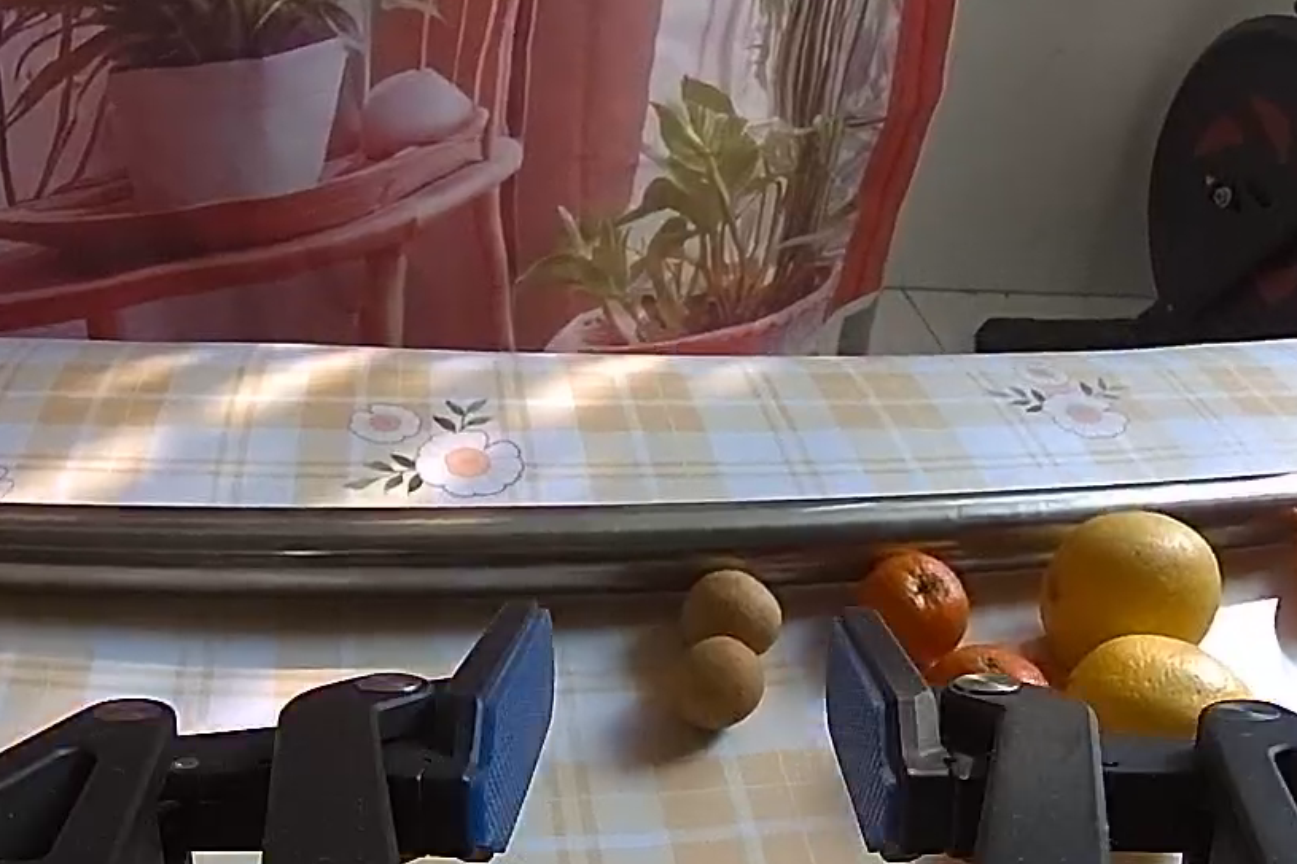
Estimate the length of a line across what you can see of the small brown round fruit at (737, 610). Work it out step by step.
Physical size ≈ 2.9 cm
Opposite edges: (683, 602), (782, 617)
Size in pixels = √((782 - 683)² + (617 - 602)²) = 100 px
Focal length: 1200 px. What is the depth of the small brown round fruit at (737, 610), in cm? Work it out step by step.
Distance = focal length × physical size / size in pixels = 1200 × 2.9 / 100 = 34.8 cm
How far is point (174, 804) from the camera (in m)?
0.086
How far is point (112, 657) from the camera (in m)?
0.310
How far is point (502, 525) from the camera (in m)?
0.350
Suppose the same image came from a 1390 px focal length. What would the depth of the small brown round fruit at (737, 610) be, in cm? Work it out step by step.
Distance = focal length × physical size / size in pixels = 1390 × 2.9 / 100 = 40.3 cm
